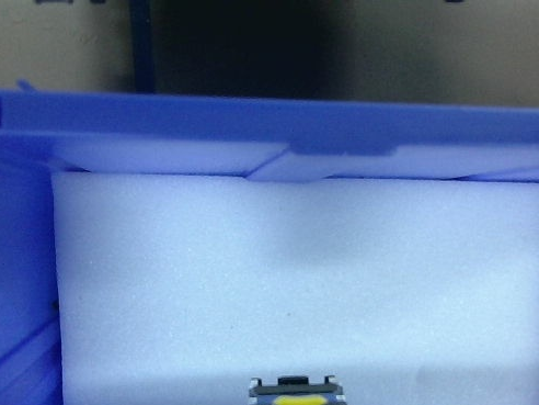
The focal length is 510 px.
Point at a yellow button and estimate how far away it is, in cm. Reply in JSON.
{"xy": [291, 403], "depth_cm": 15.1}
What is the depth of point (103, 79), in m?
0.26
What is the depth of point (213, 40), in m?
0.27
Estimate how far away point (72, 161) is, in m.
0.20
